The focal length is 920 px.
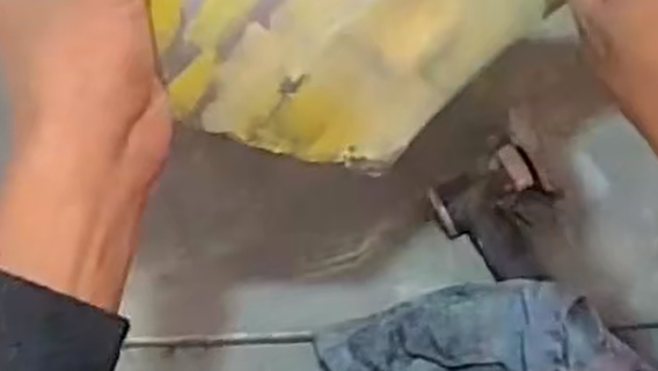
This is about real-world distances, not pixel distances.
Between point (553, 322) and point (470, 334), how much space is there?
6.4 cm

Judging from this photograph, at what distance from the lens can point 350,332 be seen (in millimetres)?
688

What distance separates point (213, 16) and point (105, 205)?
0.299 feet

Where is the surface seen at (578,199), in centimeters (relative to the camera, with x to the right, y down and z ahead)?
(20.3, 1.2, 73.4)

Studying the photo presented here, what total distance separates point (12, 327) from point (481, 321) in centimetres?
41.2

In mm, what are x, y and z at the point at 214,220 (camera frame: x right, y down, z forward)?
(-91, 29, 755)

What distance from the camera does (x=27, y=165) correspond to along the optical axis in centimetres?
31.6

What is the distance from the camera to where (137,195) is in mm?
342

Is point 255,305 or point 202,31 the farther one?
point 255,305

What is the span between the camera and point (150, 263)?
73.6cm

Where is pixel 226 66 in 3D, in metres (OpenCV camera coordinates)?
(-0.042, -0.049, 0.386)

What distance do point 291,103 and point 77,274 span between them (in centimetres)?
13.1

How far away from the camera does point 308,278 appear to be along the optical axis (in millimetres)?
755

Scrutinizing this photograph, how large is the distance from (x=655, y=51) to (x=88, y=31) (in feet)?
0.702

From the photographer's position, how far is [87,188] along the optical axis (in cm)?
32.4

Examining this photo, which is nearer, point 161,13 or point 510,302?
point 161,13

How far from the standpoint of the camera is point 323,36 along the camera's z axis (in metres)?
0.388

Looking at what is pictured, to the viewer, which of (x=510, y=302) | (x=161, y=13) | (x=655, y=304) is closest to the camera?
(x=161, y=13)

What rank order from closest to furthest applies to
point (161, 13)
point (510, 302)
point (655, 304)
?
point (161, 13) < point (510, 302) < point (655, 304)

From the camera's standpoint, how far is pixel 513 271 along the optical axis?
72.8 centimetres

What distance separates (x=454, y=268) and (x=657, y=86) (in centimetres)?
40.1

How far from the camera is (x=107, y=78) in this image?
0.329 meters

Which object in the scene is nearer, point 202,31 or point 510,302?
point 202,31
